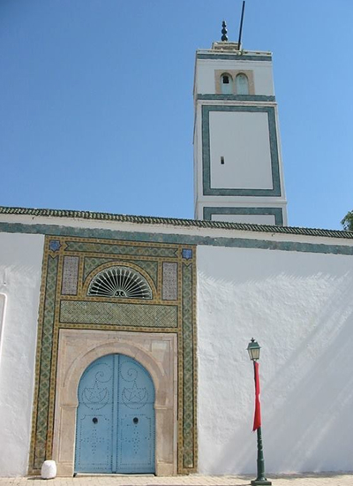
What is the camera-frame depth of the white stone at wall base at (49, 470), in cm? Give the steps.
Edges: (48, 460), (48, 479)
Actual size across the line of sight ~ 24.0 cm
Size in pixels = 479 - 460 = 19 px
Focal length ~ 560 px
Distance = focal length * actual size / size in pixels = 560 * 24.0 / 19 = 707.4 cm
